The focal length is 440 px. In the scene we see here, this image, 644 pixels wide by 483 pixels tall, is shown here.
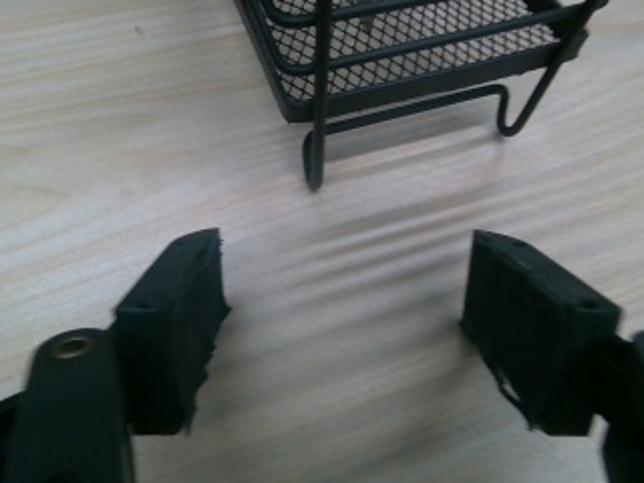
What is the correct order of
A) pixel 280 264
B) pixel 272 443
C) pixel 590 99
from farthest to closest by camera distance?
pixel 590 99, pixel 280 264, pixel 272 443

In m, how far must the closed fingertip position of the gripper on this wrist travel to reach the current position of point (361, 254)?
0.006

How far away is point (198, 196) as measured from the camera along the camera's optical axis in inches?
4.81

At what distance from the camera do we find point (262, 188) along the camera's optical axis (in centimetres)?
12.5

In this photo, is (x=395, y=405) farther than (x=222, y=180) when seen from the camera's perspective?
No

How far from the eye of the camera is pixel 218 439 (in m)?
0.092

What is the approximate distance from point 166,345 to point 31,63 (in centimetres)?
13.7

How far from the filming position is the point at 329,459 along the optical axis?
92 millimetres

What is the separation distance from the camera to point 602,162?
13.6cm

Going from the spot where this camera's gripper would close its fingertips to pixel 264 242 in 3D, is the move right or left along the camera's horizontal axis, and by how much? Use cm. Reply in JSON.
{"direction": "left", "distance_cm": 2.2}

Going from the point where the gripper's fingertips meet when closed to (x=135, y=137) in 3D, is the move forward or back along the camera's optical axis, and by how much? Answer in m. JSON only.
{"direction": "forward", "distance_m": 0.019}

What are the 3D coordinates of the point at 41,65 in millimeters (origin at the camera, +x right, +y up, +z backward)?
(-97, 61, -146)

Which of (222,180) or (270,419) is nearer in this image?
(270,419)

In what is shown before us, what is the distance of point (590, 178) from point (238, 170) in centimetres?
10.5

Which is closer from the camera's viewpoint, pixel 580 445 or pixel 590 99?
pixel 580 445

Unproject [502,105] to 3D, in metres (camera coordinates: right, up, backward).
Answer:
(0.054, 0.041, -0.132)

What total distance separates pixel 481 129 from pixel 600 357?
92mm

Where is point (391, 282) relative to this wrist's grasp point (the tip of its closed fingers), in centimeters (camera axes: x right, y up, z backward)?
(1.1, -0.4, 0.0)

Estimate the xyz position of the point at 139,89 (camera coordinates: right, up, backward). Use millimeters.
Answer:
(-60, 50, -142)

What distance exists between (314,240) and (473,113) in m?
0.071

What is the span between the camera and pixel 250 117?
0.452ft

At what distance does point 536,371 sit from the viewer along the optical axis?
0.071 metres

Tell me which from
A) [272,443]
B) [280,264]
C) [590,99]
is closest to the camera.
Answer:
[272,443]

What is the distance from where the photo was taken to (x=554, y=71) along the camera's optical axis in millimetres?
113

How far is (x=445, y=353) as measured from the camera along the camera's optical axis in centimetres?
10.4

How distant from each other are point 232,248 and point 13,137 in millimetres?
80

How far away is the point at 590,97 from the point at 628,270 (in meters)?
0.065
